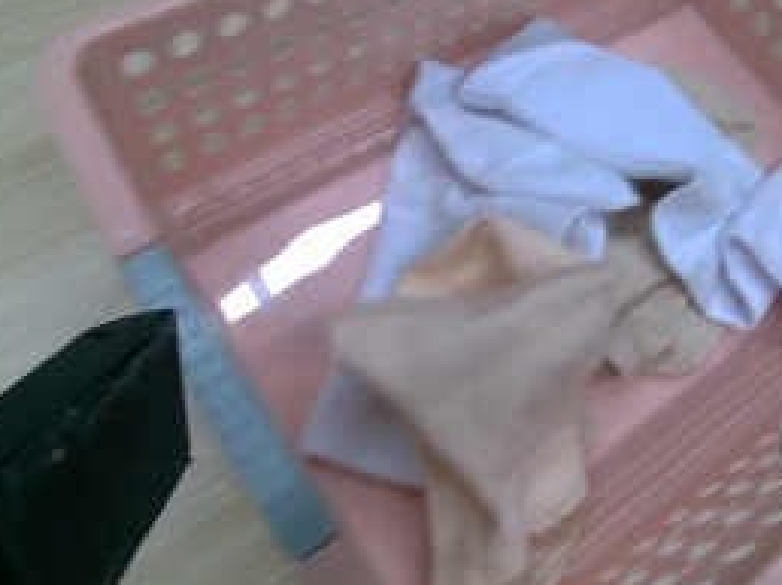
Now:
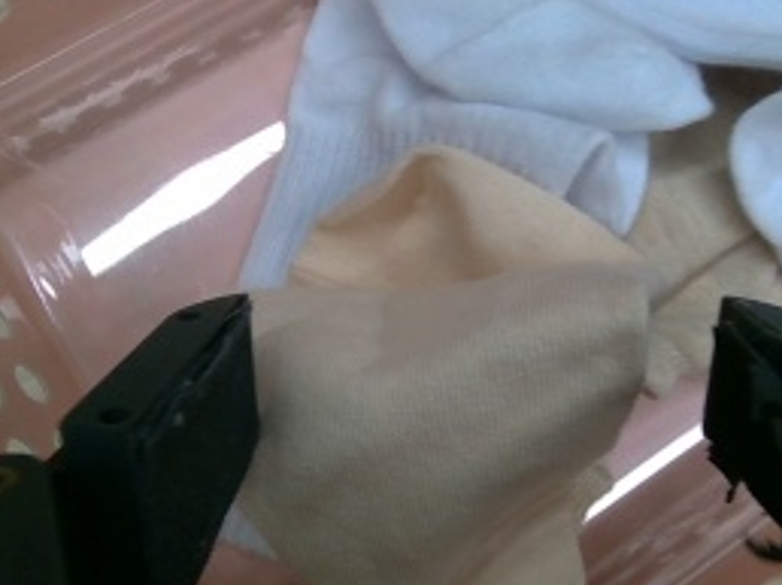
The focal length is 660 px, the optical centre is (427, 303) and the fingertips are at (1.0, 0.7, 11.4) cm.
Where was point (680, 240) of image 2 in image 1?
[628, 278]
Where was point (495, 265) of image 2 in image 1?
[523, 278]
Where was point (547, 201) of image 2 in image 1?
[553, 244]
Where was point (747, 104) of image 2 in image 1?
[658, 198]
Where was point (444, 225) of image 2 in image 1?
[489, 264]
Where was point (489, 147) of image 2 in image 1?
[516, 218]
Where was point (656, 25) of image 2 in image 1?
[604, 156]
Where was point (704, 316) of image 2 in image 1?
[648, 326]
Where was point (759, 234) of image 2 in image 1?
[674, 275]
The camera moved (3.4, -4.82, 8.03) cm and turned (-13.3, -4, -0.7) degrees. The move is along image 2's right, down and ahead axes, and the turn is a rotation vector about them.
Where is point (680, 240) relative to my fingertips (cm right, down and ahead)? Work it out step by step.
Match in image 1: (628, 278)
Lens distortion: small
Without the rotation = (628, 278) rotated by (13.3, 4, 0.7) degrees = (690, 121)
Parallax in y = 121 - 240 = -119 px
Pixels from centre = 121 - 303 = -182 px
Depth = (focal length · move down - pixels from centre · move ahead) / parallax = (660 · (-4.82) - (-182) · 8.03) / (-119) = (-3181.2 - (-1461.46)) / (-119) = -1719.74 / (-119) = 14.5 cm
Right of the camera = (x - centre x) · depth / focal length = (680 - 427) · 14.5 / 660 = 5.6 cm
Down from the camera = (y - centre y) · depth / focal length = (240 - 303) · 14.5 / 660 = -1.4 cm
Offset = (right, down, depth) - fingertips = (5.6, -1.4, 14.5) - (1.0, 0.7, 11.4) = (4.6, -2.1, 3.1) cm
Between the fingers? no
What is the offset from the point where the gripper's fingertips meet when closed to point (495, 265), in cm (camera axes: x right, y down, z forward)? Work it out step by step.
Match in image 1: (523, 278)
Lens distortion: small
Without the rotation = (523, 278) rotated by (13.3, 4, 0.7) degrees = (577, 120)
Parallax in y = 120 - 265 = -145 px
Pixels from centre = 120 - 303 = -183 px
Depth = (focal length · move down - pixels from centre · move ahead) / parallax = (660 · (-4.82) - (-183) · 8.03) / (-145) = (-3181.2 - (-1469.49)) / (-145) = -1711.71 / (-145) = 11.8 cm
Right of the camera = (x - centre x) · depth / focal length = (495 - 427) · 11.8 / 660 = 1.2 cm
Down from the camera = (y - centre y) · depth / focal length = (265 - 303) · 11.8 / 660 = -0.7 cm
Offset = (right, down, depth) - fingertips = (1.2, -0.7, 11.8) - (1.0, 0.7, 11.4) = (0.2, -1.4, 0.4) cm
Between the fingers? maybe
